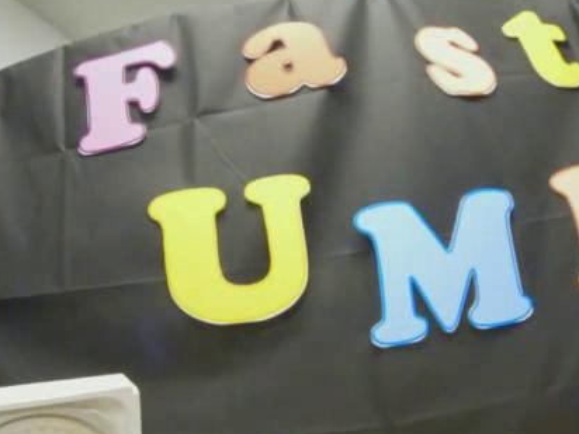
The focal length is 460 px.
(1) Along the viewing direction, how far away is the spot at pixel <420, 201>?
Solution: approx. 93.6 centimeters
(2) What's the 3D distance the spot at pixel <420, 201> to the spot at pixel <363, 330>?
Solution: approx. 32.5 centimeters
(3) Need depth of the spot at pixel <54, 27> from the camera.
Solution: approx. 293.5 centimeters
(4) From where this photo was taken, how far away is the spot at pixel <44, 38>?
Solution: approx. 277.9 centimeters
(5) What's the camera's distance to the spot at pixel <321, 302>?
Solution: approx. 91.0 centimeters
